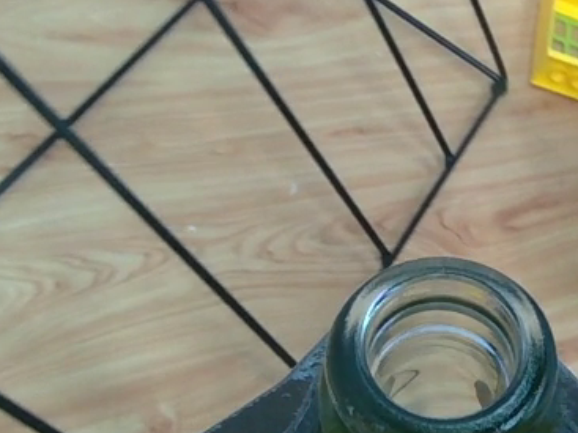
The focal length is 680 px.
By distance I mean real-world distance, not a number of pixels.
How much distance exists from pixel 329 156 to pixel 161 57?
12.1 centimetres

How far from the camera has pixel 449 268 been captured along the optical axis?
0.09 m

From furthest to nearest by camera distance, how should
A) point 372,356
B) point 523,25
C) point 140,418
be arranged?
point 523,25, point 140,418, point 372,356

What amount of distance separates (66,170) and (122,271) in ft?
0.22

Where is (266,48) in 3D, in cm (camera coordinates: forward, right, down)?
(47.1, -1.2, -11.1)

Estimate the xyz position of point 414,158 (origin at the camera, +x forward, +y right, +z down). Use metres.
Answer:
(0.445, 0.083, -0.038)

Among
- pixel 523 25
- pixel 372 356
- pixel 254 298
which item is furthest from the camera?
pixel 523 25

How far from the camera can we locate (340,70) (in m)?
0.47

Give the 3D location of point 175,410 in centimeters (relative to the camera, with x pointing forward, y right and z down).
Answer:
(36.4, -5.6, 10.0)

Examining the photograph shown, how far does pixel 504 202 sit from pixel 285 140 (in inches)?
5.82

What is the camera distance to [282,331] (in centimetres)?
38.7

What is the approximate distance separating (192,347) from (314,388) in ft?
0.93

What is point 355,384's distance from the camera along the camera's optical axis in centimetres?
8.2

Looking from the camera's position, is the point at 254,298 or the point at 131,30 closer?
the point at 254,298

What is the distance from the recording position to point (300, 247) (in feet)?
1.35

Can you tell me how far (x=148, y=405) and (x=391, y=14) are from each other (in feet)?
1.02

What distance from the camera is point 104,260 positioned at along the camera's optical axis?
1.301 ft

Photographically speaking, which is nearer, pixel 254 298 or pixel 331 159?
pixel 254 298

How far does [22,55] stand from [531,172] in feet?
1.06

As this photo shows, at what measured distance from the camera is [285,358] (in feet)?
1.23

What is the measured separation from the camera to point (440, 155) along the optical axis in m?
0.45

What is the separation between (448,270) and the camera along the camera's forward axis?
0.298 ft

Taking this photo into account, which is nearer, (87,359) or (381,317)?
(381,317)
